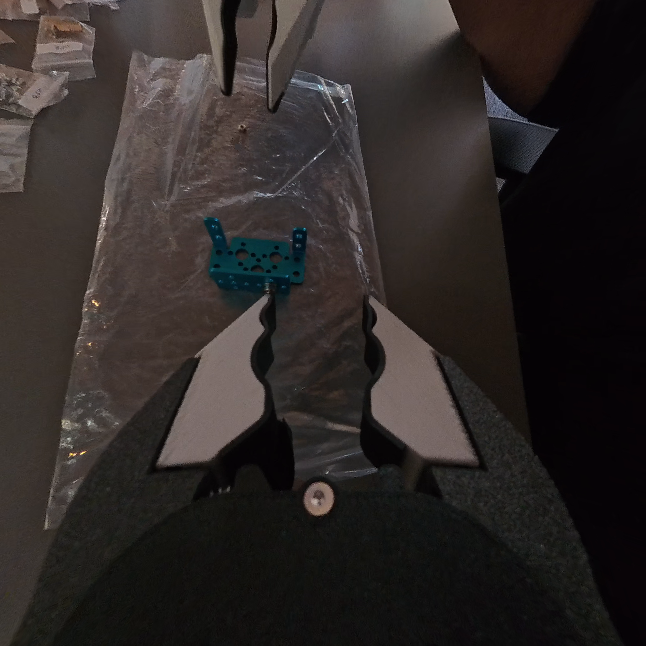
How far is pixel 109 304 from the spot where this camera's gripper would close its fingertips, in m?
0.121

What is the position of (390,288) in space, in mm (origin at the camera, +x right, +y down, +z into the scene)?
(45, -23, 181)

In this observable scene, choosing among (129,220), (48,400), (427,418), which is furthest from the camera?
(129,220)

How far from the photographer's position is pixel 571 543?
4.9cm

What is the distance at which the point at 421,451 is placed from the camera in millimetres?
64

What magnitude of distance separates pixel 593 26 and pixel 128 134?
1.210ft

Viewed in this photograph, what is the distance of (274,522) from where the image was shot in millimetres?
48

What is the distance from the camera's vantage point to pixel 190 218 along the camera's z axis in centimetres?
17.6

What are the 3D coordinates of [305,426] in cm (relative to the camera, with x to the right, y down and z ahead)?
(-0.9, 5.6, 14.8)

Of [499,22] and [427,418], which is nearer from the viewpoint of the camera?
[427,418]

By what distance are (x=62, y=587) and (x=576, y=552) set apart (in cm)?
8.7

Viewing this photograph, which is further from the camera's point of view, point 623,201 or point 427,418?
point 623,201

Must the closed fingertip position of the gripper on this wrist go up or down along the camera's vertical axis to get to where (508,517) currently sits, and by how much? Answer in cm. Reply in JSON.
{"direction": "down", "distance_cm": 5.2}

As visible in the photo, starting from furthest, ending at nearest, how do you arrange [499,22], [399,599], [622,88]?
[499,22] > [622,88] > [399,599]

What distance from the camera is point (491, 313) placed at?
0.186 metres

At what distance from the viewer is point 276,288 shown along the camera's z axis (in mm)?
161

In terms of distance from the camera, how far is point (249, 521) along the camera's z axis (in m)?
0.048

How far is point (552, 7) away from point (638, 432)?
336 millimetres

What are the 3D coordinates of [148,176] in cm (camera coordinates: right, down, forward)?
(-11.7, -9.7, 18.1)

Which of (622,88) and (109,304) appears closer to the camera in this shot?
(109,304)

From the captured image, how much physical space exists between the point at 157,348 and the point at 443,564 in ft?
0.509

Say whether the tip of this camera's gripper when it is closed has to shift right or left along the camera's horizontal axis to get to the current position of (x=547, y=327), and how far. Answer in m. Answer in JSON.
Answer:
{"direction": "right", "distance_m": 0.142}

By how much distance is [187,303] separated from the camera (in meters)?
0.159

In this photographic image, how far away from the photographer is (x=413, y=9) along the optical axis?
0.283 m

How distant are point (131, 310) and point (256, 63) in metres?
0.229

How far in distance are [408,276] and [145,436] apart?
0.168 meters

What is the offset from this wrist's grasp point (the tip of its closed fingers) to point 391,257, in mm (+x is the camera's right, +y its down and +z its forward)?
(47, -31, 36)
